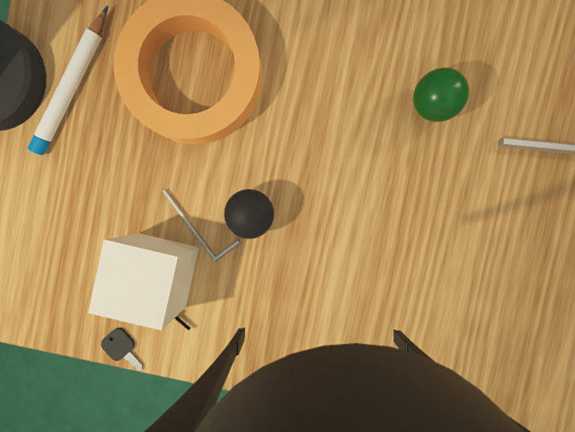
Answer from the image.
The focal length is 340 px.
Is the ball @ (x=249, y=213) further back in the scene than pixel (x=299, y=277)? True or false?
false

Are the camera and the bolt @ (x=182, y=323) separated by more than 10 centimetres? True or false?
true

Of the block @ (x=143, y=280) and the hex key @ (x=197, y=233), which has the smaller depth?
the block

